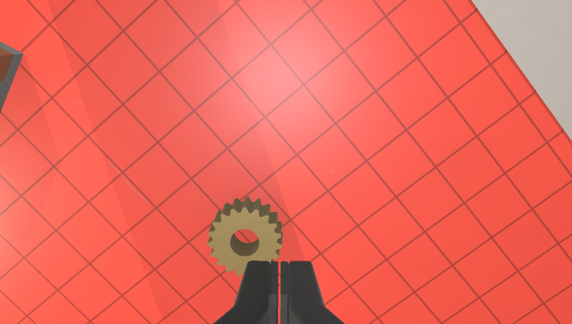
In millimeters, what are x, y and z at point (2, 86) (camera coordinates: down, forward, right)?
(-36, 241, -135)

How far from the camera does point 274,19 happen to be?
0.785 ft

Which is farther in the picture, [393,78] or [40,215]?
[40,215]

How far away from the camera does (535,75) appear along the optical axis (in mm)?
1081

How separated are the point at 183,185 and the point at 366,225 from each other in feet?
0.321

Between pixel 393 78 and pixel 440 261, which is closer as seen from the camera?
pixel 393 78

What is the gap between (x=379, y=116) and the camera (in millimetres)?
250

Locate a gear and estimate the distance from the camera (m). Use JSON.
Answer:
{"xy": [246, 219], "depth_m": 0.248}

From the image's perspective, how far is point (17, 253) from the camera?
0.272 meters

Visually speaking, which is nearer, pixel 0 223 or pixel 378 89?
pixel 378 89

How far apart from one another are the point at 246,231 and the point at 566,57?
3.427ft

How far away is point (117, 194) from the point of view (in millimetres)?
263

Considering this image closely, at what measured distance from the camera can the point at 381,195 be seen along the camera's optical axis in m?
0.261

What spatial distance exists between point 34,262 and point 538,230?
0.884ft

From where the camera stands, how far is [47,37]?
0.797 ft

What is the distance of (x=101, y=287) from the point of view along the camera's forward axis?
0.908ft

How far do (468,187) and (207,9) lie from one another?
157 millimetres

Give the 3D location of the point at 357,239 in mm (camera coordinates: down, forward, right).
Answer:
(41, 267, 38)
